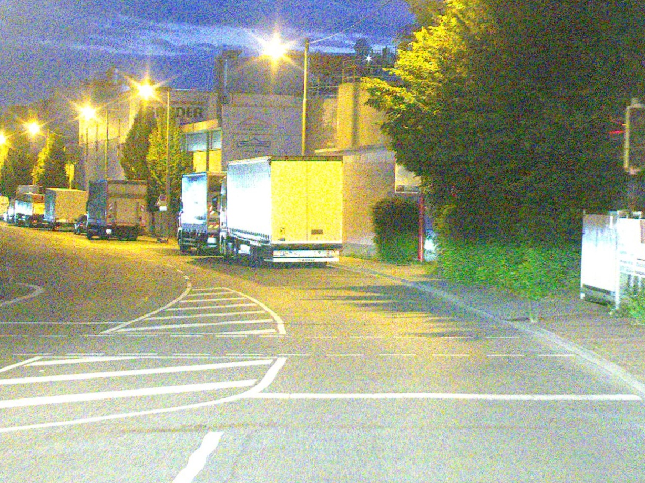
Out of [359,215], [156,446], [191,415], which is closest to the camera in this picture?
[156,446]

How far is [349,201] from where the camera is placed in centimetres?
6363

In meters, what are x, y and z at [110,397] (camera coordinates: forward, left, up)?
(17.64, 2.07, -1.51)

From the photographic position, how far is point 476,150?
4453cm

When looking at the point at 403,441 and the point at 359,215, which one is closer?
the point at 403,441

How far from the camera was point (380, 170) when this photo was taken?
7368 centimetres

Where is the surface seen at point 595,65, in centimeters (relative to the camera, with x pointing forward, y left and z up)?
(3846, -585, 374)

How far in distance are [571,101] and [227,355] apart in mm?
15958

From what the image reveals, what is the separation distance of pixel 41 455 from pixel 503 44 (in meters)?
30.1

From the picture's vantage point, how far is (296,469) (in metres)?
12.2

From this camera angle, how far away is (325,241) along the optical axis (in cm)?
6337

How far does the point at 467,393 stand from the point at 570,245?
2067 centimetres

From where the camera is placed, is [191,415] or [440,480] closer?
[440,480]

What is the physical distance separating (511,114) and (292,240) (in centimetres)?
2292

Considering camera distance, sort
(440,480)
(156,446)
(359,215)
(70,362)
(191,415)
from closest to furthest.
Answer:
(440,480)
(156,446)
(191,415)
(70,362)
(359,215)

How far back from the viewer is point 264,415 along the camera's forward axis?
15831 mm

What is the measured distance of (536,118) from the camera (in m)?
38.4

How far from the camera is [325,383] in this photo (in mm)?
19475

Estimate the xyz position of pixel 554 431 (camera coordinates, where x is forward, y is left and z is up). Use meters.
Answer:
(15.04, -1.95, -1.59)

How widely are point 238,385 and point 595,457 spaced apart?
6.66 m

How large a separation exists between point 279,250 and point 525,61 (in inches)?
1129

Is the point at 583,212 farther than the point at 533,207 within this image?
No

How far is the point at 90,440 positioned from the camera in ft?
44.7
